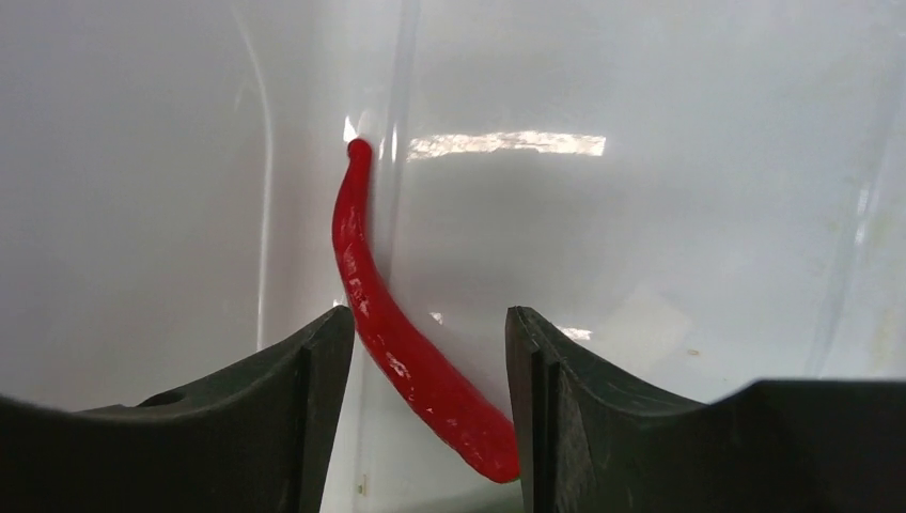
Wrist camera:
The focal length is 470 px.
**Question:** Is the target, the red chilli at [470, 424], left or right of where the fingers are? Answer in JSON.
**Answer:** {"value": "right"}

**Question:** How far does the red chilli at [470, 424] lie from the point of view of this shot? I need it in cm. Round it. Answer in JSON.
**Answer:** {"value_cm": 20}

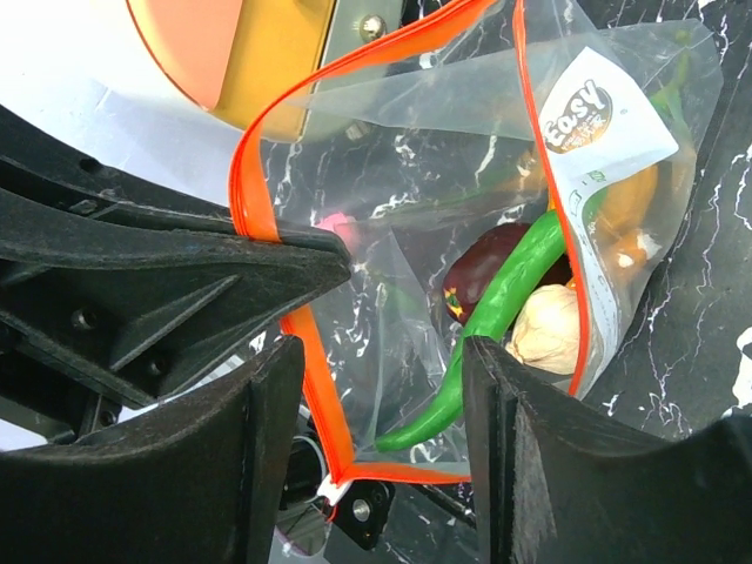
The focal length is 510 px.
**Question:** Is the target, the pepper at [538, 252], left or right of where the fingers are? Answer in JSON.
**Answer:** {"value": "right"}

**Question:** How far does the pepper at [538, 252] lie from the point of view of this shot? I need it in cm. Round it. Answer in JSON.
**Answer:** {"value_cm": 27}

